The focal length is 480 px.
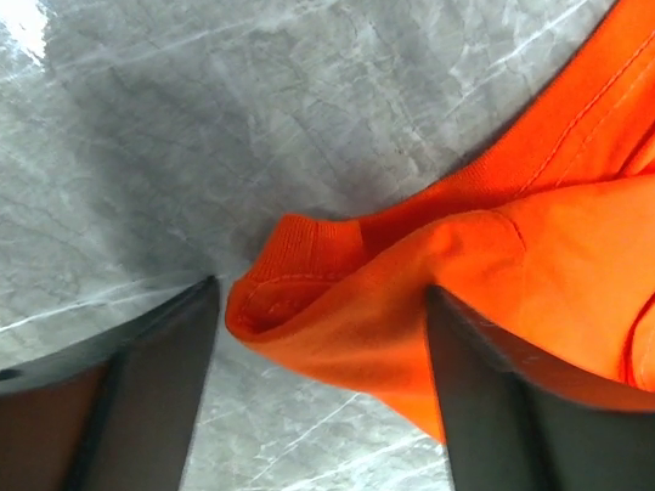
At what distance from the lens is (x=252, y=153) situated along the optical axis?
0.133 m

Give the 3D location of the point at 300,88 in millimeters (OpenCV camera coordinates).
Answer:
(-7, -42, 127)

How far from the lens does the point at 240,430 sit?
19.4 centimetres

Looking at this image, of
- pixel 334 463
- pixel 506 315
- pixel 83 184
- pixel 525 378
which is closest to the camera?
pixel 525 378

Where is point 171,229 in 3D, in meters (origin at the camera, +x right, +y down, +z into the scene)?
(-0.045, -0.005, 0.139)

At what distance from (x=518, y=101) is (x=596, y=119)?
0.087 feet

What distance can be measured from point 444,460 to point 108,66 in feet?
0.773

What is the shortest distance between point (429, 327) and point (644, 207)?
0.294 feet

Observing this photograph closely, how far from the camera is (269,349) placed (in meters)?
0.131

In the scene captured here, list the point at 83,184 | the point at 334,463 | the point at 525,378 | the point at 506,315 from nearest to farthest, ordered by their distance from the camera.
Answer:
the point at 525,378 → the point at 83,184 → the point at 506,315 → the point at 334,463

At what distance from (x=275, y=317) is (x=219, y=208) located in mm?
36

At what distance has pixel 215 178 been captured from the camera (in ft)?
0.440

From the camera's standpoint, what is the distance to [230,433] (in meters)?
0.193

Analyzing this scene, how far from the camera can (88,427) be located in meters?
0.075

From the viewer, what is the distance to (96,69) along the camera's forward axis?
11.2 centimetres

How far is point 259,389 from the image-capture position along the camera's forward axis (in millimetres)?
184

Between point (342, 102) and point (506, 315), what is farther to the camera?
point (506, 315)

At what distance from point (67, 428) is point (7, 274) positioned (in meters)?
0.084

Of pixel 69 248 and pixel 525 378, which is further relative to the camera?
pixel 69 248

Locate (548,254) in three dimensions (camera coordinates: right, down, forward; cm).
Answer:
(7.2, 0.3, 15.3)

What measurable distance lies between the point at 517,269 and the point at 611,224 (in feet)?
0.137

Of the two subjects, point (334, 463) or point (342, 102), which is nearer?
point (342, 102)

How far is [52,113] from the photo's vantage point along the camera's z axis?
11.4cm
